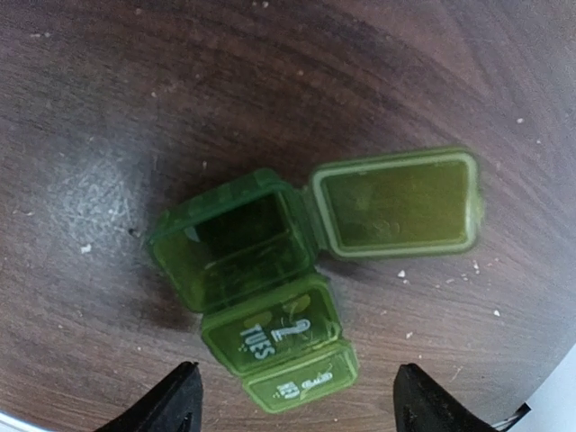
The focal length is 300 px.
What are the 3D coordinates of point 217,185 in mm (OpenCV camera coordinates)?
(-24, -12, 88)

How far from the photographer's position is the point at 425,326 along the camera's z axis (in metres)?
0.145

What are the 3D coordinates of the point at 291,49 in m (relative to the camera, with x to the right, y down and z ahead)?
(-0.001, -0.050, 0.076)

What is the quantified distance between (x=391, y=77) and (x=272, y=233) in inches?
2.46

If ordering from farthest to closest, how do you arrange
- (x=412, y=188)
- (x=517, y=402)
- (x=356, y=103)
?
(x=517, y=402) > (x=356, y=103) > (x=412, y=188)

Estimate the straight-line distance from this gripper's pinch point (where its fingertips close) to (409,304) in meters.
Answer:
0.067

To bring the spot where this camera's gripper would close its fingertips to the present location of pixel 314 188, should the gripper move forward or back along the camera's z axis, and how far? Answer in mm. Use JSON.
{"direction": "back", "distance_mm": 20}

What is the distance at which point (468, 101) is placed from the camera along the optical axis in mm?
97

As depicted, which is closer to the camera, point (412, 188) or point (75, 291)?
point (412, 188)

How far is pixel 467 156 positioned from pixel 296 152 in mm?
50

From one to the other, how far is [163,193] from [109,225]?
22 mm

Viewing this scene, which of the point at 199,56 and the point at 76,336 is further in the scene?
the point at 76,336

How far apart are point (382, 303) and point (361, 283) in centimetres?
1.8

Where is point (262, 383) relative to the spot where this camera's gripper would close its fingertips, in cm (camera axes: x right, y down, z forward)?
(-1.3, 0.1, 0.1)

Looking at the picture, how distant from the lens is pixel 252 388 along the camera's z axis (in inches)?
3.70

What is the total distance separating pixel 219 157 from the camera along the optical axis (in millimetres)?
85

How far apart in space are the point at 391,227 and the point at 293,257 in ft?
0.094

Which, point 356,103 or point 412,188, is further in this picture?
point 356,103

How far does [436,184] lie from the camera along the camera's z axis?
0.210 ft

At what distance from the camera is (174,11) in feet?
0.209

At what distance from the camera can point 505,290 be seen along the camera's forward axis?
157mm

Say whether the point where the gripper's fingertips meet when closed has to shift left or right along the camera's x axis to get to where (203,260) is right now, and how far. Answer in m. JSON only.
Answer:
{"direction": "left", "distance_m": 0.028}

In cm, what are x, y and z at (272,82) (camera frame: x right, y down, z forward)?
(-0.7, -4.0, 7.9)

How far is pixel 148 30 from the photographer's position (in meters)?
0.064

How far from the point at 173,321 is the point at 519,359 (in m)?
0.314

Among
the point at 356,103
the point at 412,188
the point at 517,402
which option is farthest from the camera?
the point at 517,402

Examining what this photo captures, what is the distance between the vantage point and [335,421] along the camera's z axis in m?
0.167
